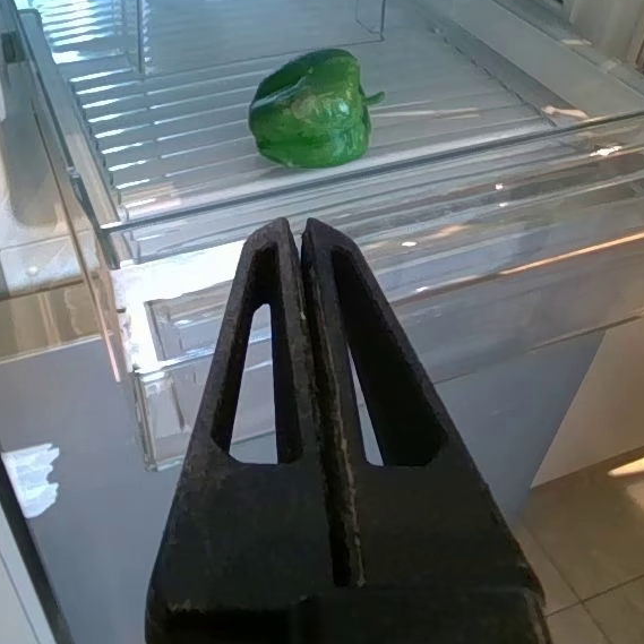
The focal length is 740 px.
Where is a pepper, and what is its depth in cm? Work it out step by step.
Location: (312, 109)
Endpoints: (256, 144), (363, 90)
Size in pixels = √((363 - 256)² + (144 - 90)²) = 120 px
Real size ≈ 8.3 cm
Distance from the camera = focal length · real size / size in pixels = 740 · 8.3 / 120 = 51.2 cm
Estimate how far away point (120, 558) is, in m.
0.707
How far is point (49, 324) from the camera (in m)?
0.522
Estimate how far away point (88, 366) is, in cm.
52.8
